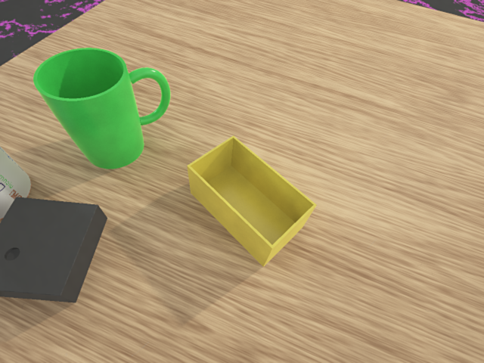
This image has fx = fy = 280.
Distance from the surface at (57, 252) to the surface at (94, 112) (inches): 4.7
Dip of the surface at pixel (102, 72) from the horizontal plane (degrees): 88
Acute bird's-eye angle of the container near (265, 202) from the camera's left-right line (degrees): 46
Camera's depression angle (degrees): 56
